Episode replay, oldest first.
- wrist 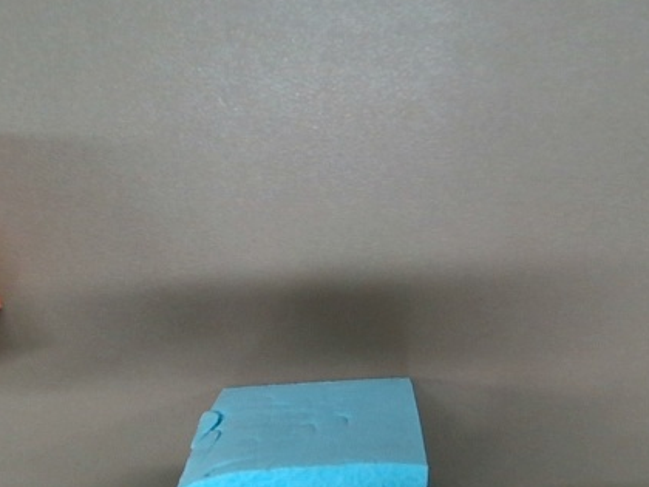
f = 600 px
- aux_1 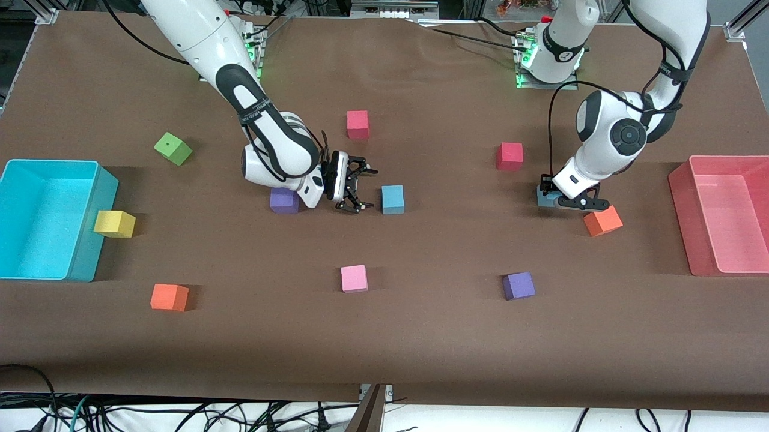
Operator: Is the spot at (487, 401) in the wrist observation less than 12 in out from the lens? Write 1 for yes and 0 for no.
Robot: 1
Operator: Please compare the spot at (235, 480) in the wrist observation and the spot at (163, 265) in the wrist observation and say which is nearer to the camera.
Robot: the spot at (235, 480) in the wrist observation
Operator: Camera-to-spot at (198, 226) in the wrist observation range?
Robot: 7.3 in
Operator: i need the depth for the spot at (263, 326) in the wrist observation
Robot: 7.4 in
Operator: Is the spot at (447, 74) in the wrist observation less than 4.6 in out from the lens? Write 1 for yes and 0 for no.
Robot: 0
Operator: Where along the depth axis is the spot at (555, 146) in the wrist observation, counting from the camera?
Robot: 7.1 in
